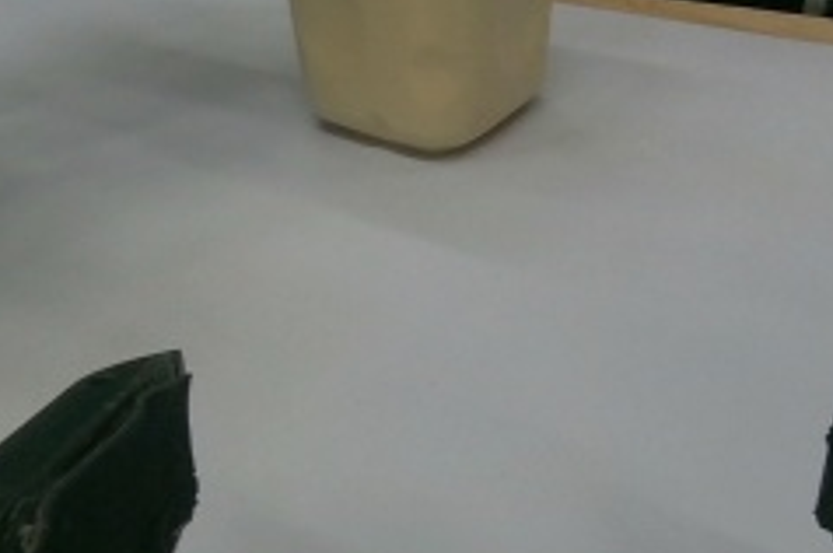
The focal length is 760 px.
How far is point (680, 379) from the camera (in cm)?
20.0
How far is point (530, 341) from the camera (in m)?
0.215
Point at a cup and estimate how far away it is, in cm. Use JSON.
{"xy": [421, 29], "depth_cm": 25.9}
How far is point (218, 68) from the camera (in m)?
0.381
